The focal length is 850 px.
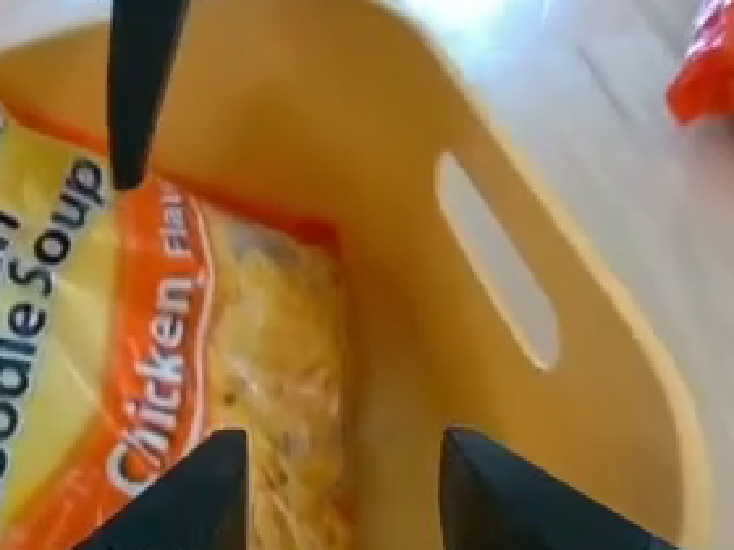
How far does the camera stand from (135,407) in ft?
0.468

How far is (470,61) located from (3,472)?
0.216 meters

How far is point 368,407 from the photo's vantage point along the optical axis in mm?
196

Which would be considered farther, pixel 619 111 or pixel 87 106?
pixel 619 111

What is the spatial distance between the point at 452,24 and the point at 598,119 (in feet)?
0.225

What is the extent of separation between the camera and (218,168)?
0.188 meters

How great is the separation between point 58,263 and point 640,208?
163 mm

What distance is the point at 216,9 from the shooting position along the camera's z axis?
170 mm

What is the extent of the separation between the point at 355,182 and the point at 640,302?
83 millimetres

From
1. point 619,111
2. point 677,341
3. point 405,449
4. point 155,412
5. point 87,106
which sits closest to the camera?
point 155,412

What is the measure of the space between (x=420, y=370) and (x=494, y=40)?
0.149 m

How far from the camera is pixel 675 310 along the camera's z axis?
0.727 ft

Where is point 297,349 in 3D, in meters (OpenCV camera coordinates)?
(-0.014, 0.015, 0.171)

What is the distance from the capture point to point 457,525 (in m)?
0.097

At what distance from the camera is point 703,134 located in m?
0.264

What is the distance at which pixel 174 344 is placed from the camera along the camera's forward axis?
151mm

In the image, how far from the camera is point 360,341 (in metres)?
0.204

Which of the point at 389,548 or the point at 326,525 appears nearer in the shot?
the point at 326,525

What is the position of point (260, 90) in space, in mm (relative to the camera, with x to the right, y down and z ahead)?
(-23, -39, 182)

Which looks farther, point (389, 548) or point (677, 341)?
point (677, 341)

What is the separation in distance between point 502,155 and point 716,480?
9.2 cm

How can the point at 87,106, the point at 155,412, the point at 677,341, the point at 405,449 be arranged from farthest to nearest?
1. the point at 677,341
2. the point at 405,449
3. the point at 87,106
4. the point at 155,412

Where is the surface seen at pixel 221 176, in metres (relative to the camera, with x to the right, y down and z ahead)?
(-0.033, -0.022, 0.188)
